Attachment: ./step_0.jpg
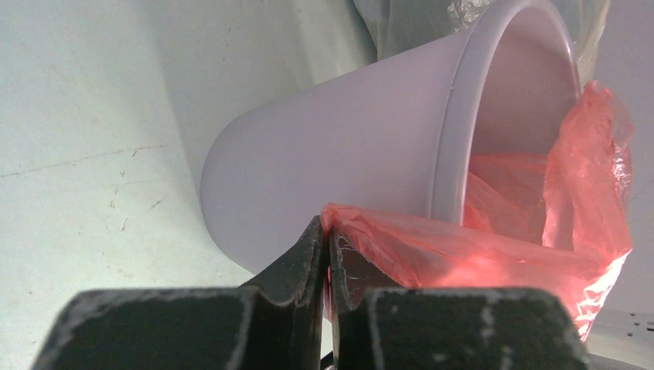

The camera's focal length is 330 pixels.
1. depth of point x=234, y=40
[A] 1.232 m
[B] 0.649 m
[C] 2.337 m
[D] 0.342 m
[D] 0.342 m
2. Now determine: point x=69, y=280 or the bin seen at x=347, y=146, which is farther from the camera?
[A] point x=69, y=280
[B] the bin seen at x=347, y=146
[A] point x=69, y=280
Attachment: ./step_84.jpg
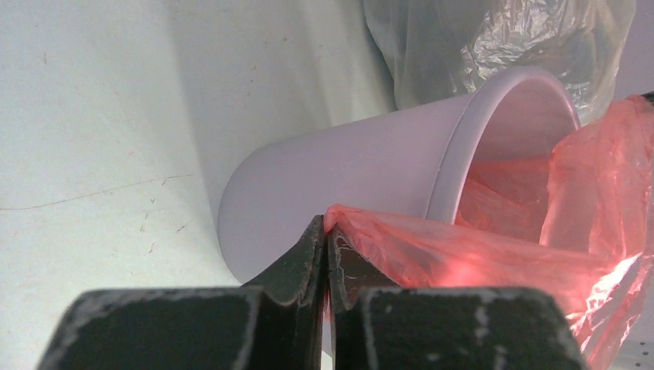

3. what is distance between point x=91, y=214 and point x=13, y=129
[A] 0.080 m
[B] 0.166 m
[A] 0.080 m
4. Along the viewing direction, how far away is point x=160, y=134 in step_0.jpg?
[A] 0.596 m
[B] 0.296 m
[B] 0.296 m
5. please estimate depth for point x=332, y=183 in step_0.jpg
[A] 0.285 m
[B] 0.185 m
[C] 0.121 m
[B] 0.185 m
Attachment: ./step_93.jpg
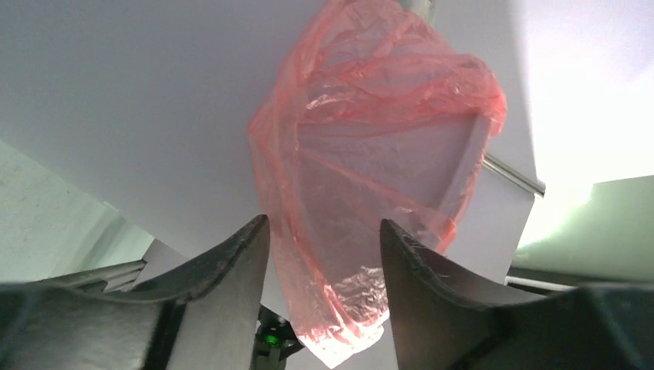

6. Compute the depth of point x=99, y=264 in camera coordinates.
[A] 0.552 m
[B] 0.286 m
[A] 0.552 m
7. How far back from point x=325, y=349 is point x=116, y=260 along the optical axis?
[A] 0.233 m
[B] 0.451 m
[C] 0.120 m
[B] 0.451 m
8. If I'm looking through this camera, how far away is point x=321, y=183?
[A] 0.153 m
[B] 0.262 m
[A] 0.153 m
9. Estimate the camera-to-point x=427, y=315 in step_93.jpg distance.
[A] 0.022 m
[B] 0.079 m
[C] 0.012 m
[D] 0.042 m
[B] 0.079 m
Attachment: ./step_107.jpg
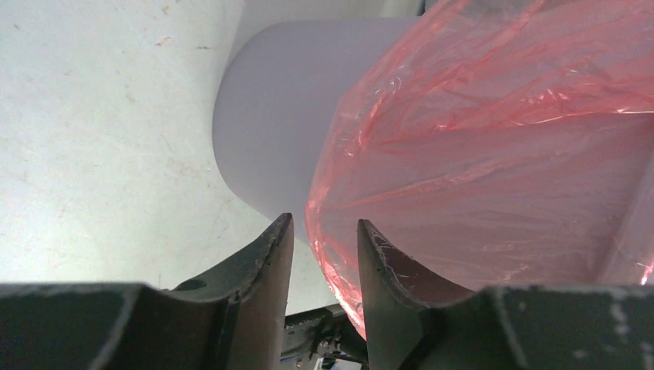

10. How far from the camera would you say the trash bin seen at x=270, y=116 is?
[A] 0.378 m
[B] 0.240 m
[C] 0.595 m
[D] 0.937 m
[B] 0.240 m
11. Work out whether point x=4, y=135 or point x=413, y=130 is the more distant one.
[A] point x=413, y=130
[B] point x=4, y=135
[B] point x=4, y=135
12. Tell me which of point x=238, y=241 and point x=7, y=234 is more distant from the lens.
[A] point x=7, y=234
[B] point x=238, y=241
[B] point x=238, y=241
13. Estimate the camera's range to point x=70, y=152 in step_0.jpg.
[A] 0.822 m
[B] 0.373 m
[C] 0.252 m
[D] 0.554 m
[C] 0.252 m
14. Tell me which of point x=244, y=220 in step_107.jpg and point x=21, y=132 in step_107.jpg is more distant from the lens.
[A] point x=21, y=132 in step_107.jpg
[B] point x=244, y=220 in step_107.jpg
[B] point x=244, y=220 in step_107.jpg
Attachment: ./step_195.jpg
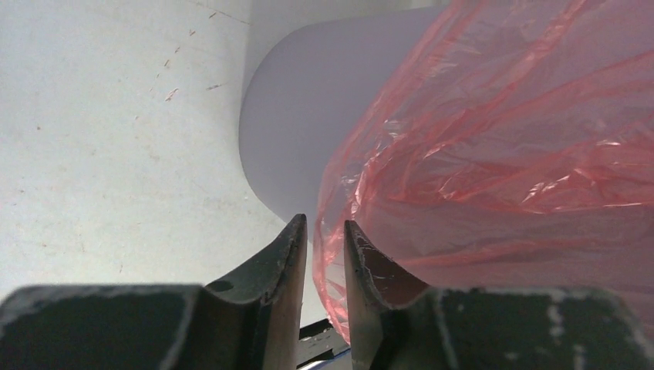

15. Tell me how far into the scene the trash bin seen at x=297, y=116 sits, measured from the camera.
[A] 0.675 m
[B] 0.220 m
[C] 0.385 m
[B] 0.220 m
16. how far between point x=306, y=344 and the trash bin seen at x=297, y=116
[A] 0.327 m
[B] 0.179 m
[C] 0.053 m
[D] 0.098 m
[A] 0.327 m
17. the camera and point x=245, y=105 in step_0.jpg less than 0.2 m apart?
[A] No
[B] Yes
[A] No
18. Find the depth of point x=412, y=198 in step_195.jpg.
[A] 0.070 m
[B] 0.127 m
[B] 0.127 m
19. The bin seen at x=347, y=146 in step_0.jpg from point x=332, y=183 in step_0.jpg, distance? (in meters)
0.022 m
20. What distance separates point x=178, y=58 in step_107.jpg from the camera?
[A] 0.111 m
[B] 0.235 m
[B] 0.235 m
